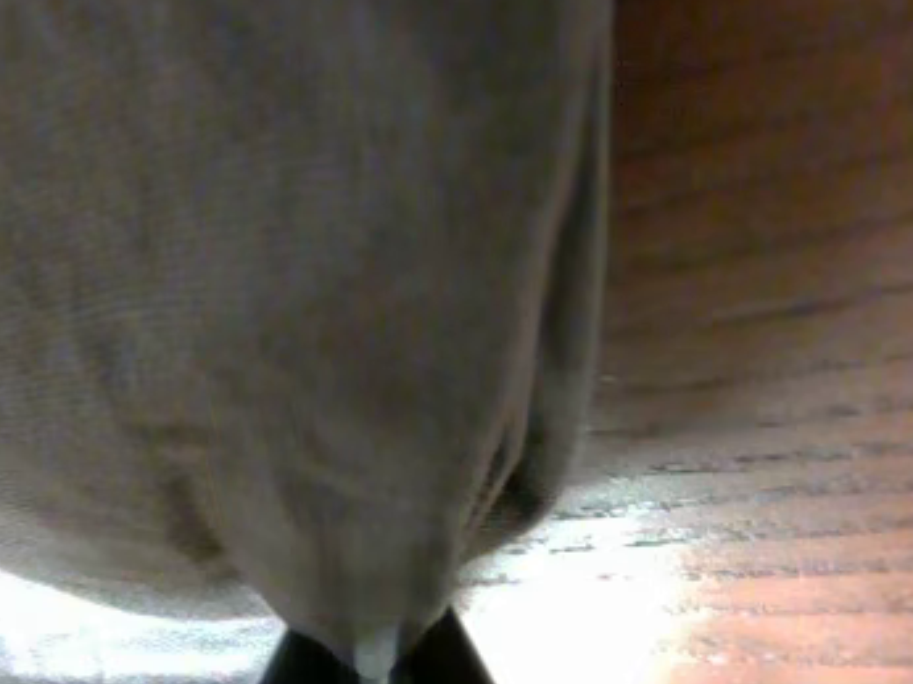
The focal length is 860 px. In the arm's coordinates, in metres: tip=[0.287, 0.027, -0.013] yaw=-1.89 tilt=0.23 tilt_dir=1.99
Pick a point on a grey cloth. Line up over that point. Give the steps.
Grey cloth: at (67, 157)
Spot straight below the gripper: (368, 621)
Error right in the picture ≈ -0.024 m
Error up in the picture ≈ 0.055 m
Picture right, in the arm's axes = (cos(yaw), sin(yaw)) = (cos(-1.89), sin(-1.89)) = (-0.314, -0.949)
Picture up, in the arm's axes = (-sin(yaw), cos(yaw)) = (0.949, -0.314)
Move = error right × picture right + error up × picture up = -0.024 × (-0.314, -0.949) + 0.055 × (0.949, -0.314) = (0.060, 0.006) m
Target = tip + move = (0.287, 0.027) + (0.060, 0.006) = (0.347, 0.033) m
Length of the move = √(0.060² + 0.006²) = 0.060 m
Already lined up (within 0.02 m)? 0.060 ≥ 0.02, so no
